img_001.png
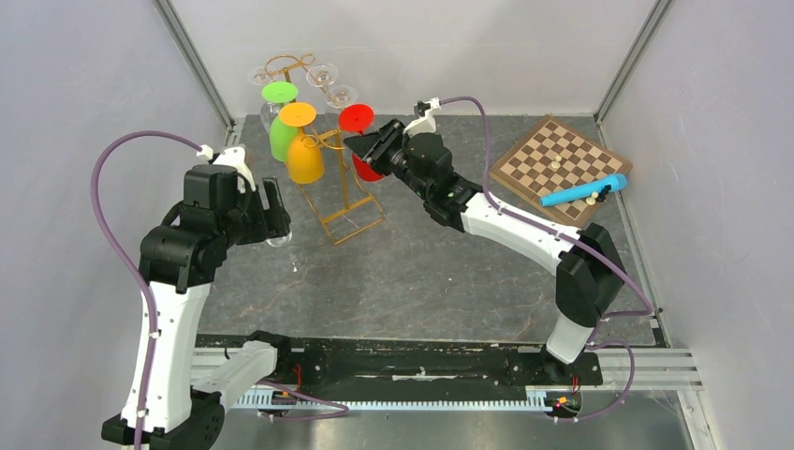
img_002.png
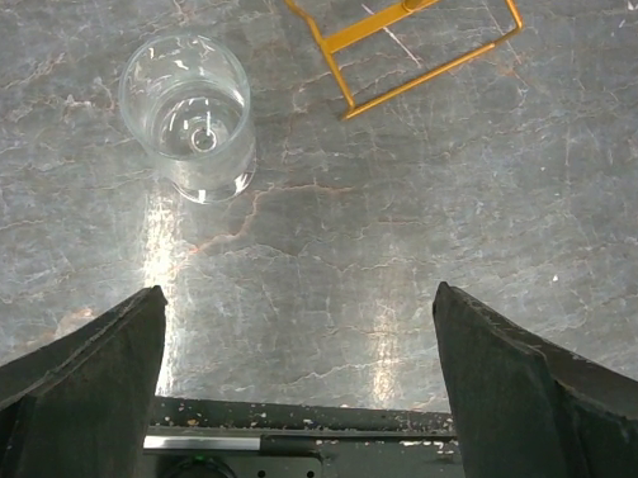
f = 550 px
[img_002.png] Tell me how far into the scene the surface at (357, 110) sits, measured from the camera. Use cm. 44.5 centimetres
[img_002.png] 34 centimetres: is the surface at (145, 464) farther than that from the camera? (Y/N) Y
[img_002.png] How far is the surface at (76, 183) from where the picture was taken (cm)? 41.9 centimetres
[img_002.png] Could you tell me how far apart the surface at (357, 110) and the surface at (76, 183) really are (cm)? 22.8 centimetres
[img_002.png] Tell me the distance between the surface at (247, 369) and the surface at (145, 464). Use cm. 10.7 centimetres
